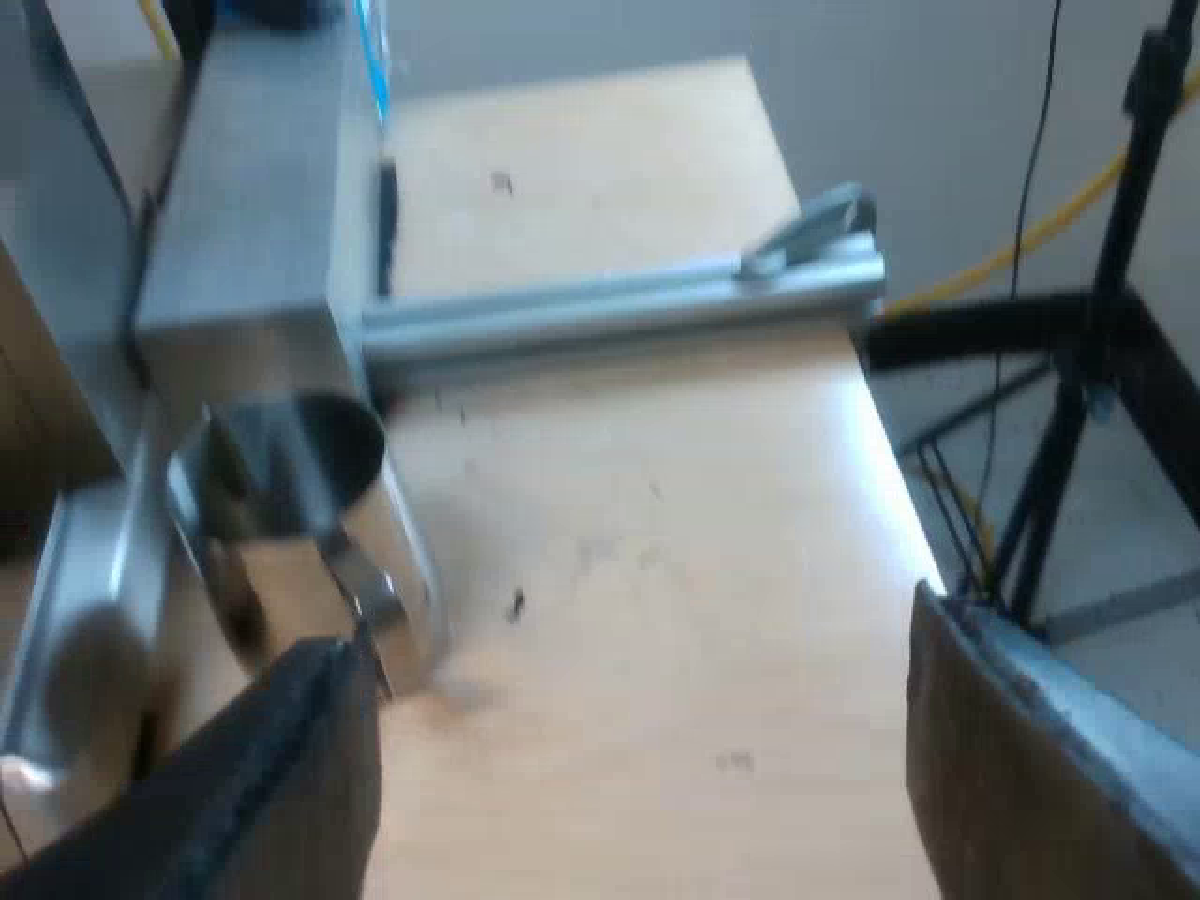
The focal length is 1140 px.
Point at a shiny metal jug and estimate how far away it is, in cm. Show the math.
Pixel: (297, 552)
Edges: (206, 585), (410, 514)
Size in pixels = sqrt((410 - 206)^2 + (585 - 514)^2) = 216 px
Real size ≈ 6.9 cm
Distance from the camera = focal length * real size / size in pixels = 1140 * 6.9 / 216 = 36.4 cm
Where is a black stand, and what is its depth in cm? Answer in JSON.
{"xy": [1101, 338], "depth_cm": 98.0}
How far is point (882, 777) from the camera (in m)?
0.381
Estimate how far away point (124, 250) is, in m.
0.473
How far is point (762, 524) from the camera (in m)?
0.464
